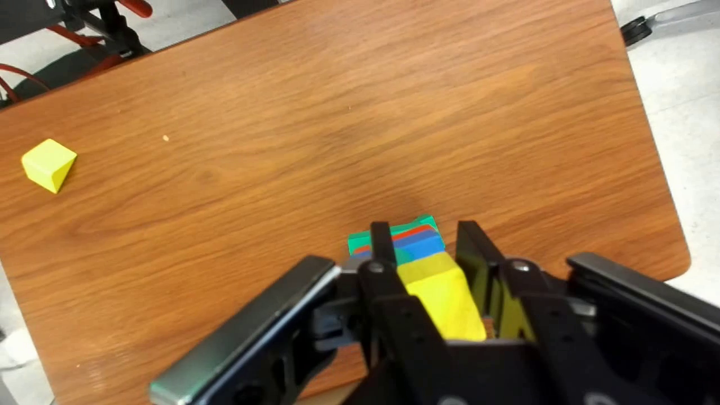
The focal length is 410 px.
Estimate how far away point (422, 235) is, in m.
0.265
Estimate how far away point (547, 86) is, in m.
0.359
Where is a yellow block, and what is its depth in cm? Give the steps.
Pixel: (48, 159)
Edges: (35, 182), (58, 143)
Size in pixels = √((58 − 35)² + (182 − 143)²) = 45 px
True size ≈ 3.9 cm
Distance from the camera = focal length × true size / size in pixels = 410 × 3.9 / 45 = 35.5 cm
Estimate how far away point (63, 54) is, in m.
1.043
